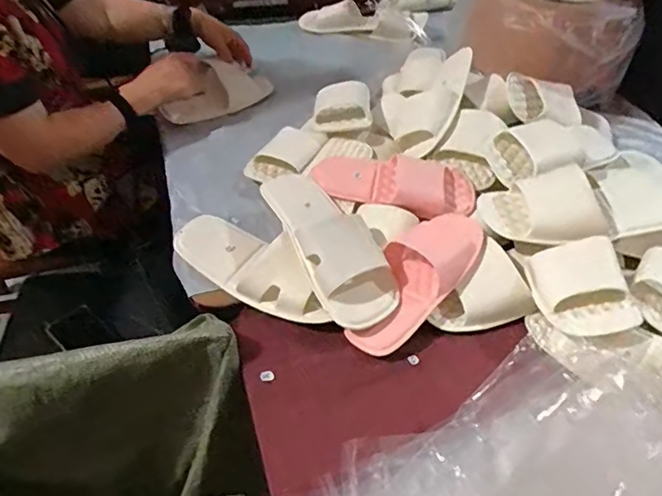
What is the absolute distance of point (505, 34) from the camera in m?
1.068

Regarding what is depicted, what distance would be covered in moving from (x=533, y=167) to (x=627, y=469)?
463 mm

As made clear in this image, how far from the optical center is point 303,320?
2.184ft

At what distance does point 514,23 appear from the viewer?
1.047m

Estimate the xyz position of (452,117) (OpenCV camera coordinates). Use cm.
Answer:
(20.1, -21.5, 86.1)

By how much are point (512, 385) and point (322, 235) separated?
0.954 ft

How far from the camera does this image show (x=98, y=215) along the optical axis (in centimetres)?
105.0

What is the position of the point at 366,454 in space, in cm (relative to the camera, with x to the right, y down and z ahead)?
(3.5, 20.4, 51.4)

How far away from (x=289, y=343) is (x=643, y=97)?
1.031 m

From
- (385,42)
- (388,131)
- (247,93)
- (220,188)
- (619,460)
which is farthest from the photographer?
(385,42)

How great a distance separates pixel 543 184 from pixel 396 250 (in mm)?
227

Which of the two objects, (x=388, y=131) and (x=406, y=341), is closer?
(x=406, y=341)

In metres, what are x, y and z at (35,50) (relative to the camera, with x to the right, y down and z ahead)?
(-0.459, -0.307, 0.810)

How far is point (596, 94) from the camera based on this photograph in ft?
3.523

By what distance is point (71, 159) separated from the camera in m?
0.942

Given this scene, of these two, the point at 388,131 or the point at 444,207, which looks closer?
the point at 444,207

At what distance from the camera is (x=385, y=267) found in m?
0.667

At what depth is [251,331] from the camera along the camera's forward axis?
0.678 meters

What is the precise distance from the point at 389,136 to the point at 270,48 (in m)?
0.615

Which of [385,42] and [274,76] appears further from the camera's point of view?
[385,42]

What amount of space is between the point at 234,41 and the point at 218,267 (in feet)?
2.364

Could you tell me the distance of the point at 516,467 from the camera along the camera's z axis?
0.495 metres

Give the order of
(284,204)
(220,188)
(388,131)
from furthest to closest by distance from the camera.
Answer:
(388,131) → (220,188) → (284,204)
